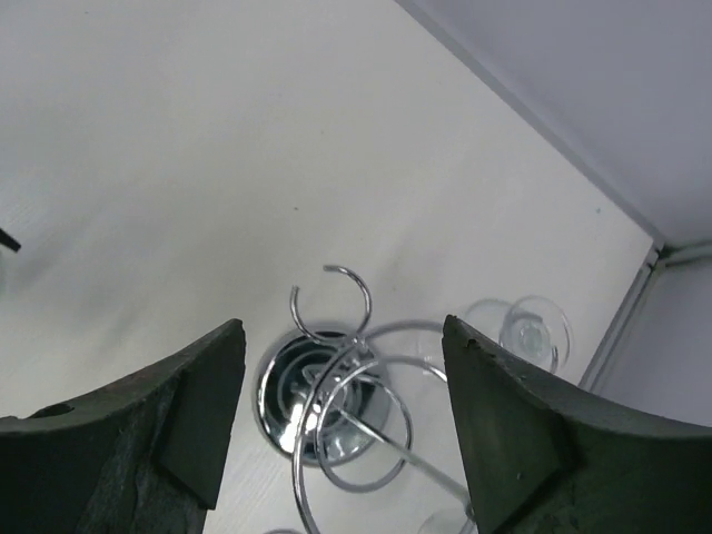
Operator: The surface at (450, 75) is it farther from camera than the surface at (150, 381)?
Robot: Yes
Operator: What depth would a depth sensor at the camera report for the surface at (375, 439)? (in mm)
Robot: 464 mm
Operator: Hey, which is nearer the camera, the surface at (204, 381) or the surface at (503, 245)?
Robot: The surface at (204, 381)
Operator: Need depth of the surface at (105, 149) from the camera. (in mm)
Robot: 448 mm
